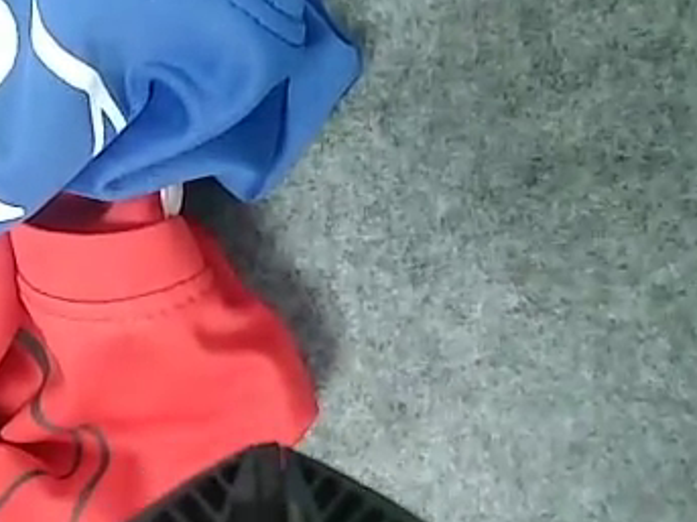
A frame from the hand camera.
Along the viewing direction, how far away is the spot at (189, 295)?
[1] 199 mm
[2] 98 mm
1
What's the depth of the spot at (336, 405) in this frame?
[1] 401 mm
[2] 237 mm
2
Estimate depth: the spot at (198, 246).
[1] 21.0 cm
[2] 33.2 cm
1
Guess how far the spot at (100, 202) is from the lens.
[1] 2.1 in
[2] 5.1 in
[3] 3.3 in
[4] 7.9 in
4
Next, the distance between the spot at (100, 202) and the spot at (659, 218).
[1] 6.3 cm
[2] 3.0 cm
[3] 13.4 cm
3
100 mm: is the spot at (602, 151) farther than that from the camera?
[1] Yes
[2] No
1
